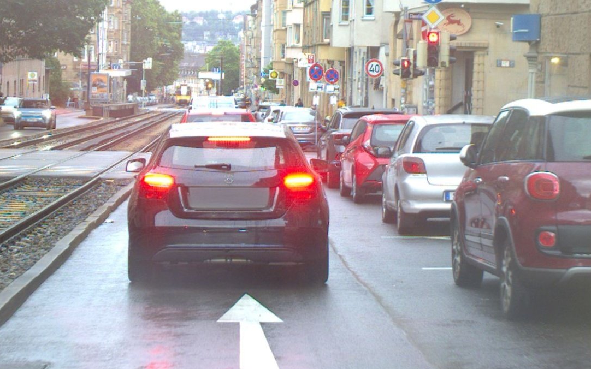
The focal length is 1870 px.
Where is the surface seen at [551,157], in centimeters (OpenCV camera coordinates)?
(192, -20, 1407)

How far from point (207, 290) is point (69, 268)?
213 cm

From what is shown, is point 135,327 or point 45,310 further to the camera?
point 45,310

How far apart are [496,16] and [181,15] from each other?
4082 cm

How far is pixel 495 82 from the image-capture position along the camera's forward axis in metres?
55.8

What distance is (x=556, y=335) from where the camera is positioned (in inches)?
521

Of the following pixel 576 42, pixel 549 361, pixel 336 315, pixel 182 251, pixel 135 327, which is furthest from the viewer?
pixel 576 42

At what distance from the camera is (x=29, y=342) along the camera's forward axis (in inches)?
495

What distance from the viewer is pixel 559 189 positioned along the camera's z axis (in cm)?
1344

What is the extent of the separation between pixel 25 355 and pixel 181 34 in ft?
14.7

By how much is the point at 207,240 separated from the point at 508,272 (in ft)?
9.99

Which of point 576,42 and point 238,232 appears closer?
point 238,232

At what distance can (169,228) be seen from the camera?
51.6 feet

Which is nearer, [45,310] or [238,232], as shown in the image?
[45,310]

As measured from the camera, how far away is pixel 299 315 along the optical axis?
13979 millimetres

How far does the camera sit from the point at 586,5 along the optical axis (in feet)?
118

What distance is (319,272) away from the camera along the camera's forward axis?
632 inches

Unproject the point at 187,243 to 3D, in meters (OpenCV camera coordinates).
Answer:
(-0.91, 0.49, 15.68)

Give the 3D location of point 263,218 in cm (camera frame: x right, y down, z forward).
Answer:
(-27, 29, 1572)

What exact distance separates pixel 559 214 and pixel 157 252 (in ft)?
12.7

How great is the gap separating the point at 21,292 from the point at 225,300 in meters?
1.71

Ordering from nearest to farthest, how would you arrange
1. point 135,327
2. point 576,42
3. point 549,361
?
1. point 549,361
2. point 135,327
3. point 576,42

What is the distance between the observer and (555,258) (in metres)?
13.4
